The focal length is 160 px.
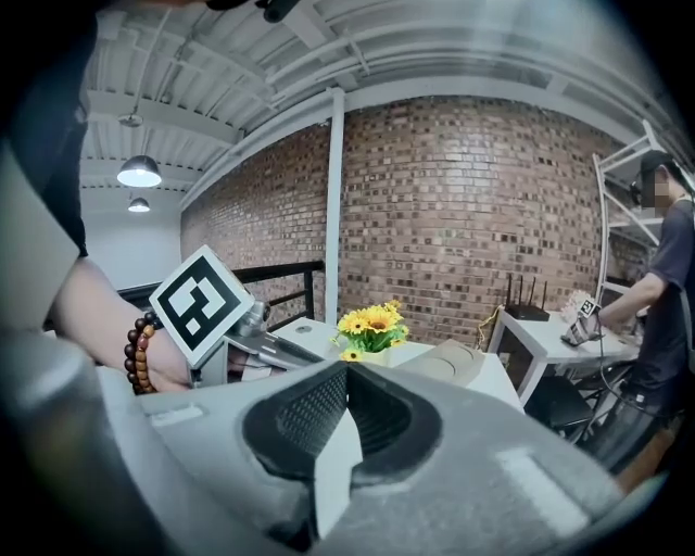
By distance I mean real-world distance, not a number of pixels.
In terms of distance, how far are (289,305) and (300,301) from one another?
17.6 centimetres

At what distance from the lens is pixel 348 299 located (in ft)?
4.45

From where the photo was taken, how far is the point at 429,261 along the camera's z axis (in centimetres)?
105.2

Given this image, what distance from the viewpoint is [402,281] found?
45.40 inches

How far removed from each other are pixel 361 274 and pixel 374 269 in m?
0.11

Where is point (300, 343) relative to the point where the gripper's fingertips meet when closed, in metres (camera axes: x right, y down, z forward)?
(-0.160, 0.169, 0.429)

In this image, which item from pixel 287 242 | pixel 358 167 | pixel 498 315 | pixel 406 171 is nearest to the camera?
pixel 498 315

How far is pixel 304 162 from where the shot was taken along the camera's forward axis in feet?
4.42

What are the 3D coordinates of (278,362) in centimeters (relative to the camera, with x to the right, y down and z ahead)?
(-5.2, 6.2, 11.0)

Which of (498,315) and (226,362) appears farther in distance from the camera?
(498,315)

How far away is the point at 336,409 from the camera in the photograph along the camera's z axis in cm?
8.8

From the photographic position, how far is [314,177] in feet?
4.35

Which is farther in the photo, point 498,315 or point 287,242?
point 287,242

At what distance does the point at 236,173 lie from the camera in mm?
1841

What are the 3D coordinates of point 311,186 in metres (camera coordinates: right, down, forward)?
(-0.338, -0.848, 1.353)

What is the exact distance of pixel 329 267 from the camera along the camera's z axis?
1.22 metres

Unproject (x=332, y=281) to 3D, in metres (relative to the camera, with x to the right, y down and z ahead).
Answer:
(-0.118, 0.017, 1.238)

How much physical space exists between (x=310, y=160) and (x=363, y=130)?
1.804 ft

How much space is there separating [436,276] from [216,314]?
3.865 feet

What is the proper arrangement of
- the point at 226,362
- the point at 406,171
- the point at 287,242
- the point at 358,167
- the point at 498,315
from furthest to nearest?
the point at 287,242
the point at 358,167
the point at 406,171
the point at 498,315
the point at 226,362

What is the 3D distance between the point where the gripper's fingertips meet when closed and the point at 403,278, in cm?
111.6

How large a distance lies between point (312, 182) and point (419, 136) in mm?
965

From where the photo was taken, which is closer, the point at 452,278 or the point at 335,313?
the point at 452,278

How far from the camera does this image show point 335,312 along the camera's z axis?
128.6 centimetres

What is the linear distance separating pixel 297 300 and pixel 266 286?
491mm

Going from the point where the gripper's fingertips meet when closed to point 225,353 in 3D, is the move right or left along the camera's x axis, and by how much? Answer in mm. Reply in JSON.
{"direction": "left", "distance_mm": 79}

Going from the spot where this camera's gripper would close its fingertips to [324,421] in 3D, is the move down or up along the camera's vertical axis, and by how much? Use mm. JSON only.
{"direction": "down", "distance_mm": 29}
